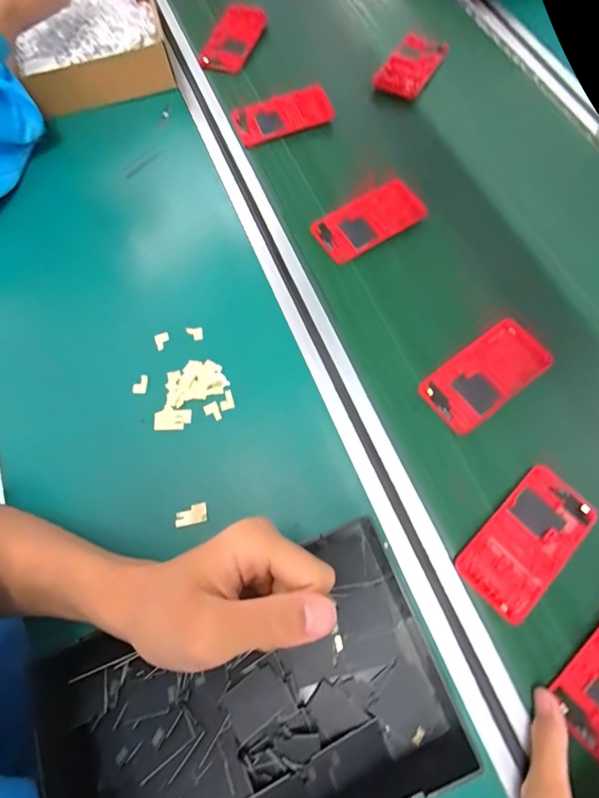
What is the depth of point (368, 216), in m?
0.44
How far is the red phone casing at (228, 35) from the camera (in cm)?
56.7
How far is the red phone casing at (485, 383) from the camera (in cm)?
37.9
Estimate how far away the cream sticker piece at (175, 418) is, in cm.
37.9
